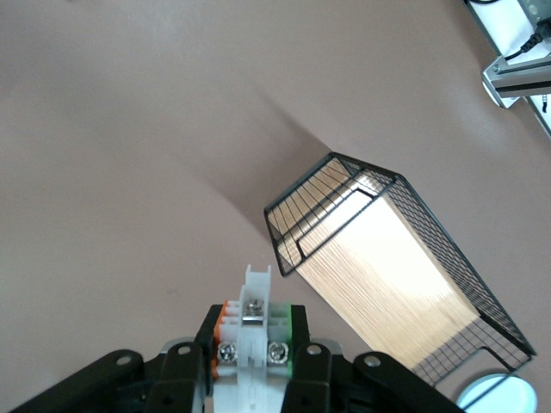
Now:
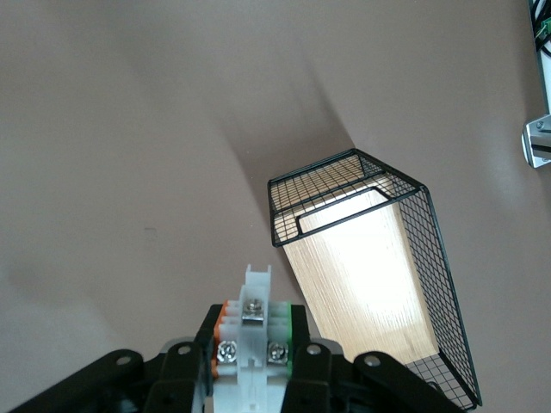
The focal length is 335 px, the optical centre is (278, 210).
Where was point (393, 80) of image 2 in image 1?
[344, 78]
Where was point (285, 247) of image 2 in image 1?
[297, 269]
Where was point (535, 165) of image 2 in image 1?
[507, 106]
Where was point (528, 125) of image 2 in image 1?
[485, 72]
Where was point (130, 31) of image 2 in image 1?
[93, 123]
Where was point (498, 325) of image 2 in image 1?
[532, 265]
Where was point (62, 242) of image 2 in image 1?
[97, 331]
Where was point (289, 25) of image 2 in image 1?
[231, 65]
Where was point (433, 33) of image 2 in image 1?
[364, 23]
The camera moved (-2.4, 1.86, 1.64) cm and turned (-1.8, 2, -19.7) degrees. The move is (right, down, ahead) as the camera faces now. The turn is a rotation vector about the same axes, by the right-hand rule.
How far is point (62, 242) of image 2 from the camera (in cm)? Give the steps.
Same point in image 1: (97, 331)
Lens distortion: small
With the camera's turn undone = (97, 331) rotated by (1.8, -2, 19.7) degrees = (54, 251)
Parallax in y = 251 - 242 = 9 px, too small to triangulate
Depth by eye ≈ 57.8 cm
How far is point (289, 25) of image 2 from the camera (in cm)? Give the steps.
Same point in image 1: (231, 65)
Lens distortion: small
With the camera's turn undone = (231, 65) rotated by (1.8, -2, 19.7) degrees = (273, 43)
Parallax in y = 43 - 25 = 18 px
Pixels from centre = 43 - 210 = -167 px
Depth = (focal length × move down - pixels from centre × move ahead) / parallax = (335 × 1.86 - (-167) × 1.64) / 18 = (623.1 - (-273.88)) / 18 = 896.98 / 18 = 49.8 cm
